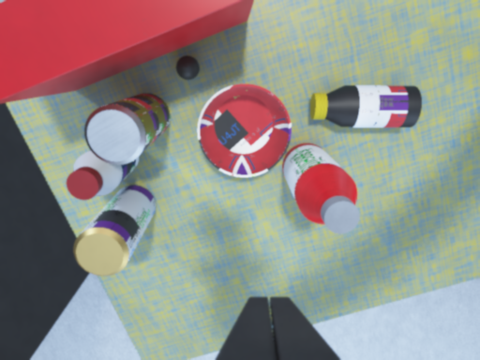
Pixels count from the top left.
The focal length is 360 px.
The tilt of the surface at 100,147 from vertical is 90 degrees.
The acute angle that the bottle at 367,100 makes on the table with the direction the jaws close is 0 degrees.
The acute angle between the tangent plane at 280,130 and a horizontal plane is 73 degrees.
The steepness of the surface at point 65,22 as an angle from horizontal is 0 degrees.
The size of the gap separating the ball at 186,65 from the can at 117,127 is 3.5cm.
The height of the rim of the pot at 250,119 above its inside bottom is 5.0cm.
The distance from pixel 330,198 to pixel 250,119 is 16.8cm.
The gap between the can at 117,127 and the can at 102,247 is 6.4cm.
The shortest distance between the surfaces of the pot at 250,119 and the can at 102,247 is 9.6cm.
